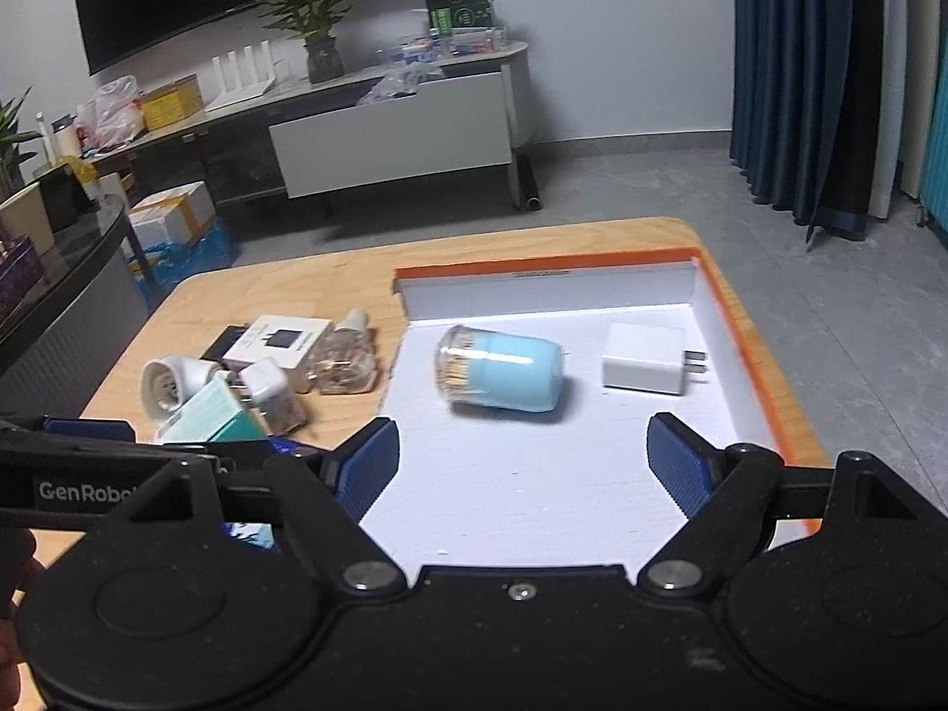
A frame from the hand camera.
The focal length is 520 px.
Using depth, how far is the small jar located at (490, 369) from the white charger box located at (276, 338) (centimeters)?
18.3
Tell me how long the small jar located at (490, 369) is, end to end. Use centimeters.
7.3
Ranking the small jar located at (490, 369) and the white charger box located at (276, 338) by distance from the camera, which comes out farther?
white charger box
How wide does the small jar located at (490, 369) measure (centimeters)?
4.3
